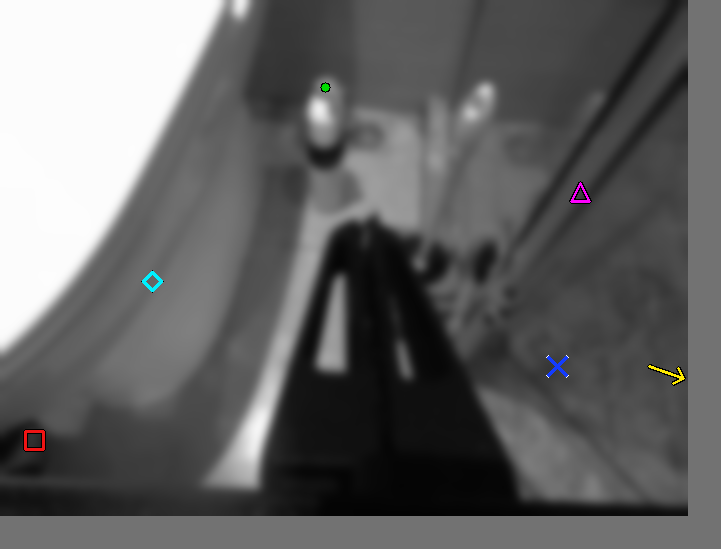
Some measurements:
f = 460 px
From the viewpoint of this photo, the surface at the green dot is sixty-two centimetres away.
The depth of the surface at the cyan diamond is forty-two centimetres.
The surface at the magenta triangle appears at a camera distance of thirty-one centimetres.
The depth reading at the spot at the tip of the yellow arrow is seventy centimetres.
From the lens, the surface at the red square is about sixty-four centimetres away.
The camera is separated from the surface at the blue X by seventy centimetres.
